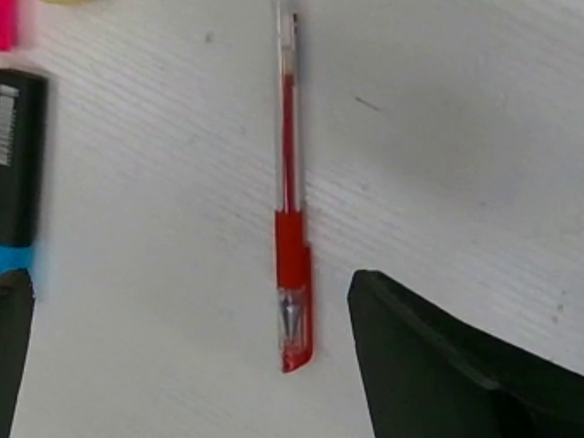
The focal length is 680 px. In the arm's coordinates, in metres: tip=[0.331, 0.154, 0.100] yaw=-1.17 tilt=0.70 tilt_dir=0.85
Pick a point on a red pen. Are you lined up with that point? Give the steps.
Red pen: pixel (287, 196)
Spot straight below the gripper: (294, 184)
Error right in the picture ≈ -0.002 m
Error up in the picture ≈ -0.006 m
Picture right, in the arm's axes = (cos(yaw), sin(yaw)) = (cos(-1.17), sin(-1.17)) = (0.390, -0.921)
Picture up, in the arm's axes = (-sin(yaw), cos(yaw)) = (0.921, 0.390)
Move = error right × picture right + error up × picture up = -0.002 × (0.390, -0.921) + (-0.006) × (0.921, 0.390) = (-0.006, 0.000) m
Goal = tip + move = (0.331, 0.154) + (-0.006, 0.000) = (0.325, 0.154) m
Length of the move = √((-0.006)² + 0.000²) = 0.006 m
Lined up (within 0.02 m)? 0.006 < 0.02, so yes
